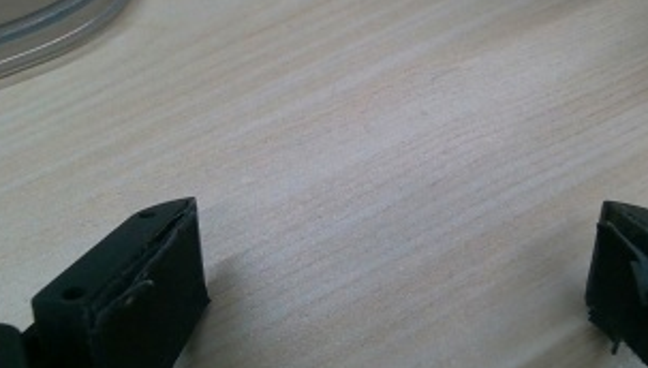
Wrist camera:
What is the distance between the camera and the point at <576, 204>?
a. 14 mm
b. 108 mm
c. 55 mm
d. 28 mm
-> b. 108 mm
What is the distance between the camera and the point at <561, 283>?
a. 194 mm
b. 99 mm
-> b. 99 mm
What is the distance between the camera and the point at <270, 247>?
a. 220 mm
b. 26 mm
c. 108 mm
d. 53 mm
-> c. 108 mm
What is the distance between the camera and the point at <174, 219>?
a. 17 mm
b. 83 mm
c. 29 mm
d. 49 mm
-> b. 83 mm
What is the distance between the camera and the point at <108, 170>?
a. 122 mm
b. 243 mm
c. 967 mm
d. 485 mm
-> a. 122 mm
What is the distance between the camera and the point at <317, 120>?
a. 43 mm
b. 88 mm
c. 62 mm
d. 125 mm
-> d. 125 mm
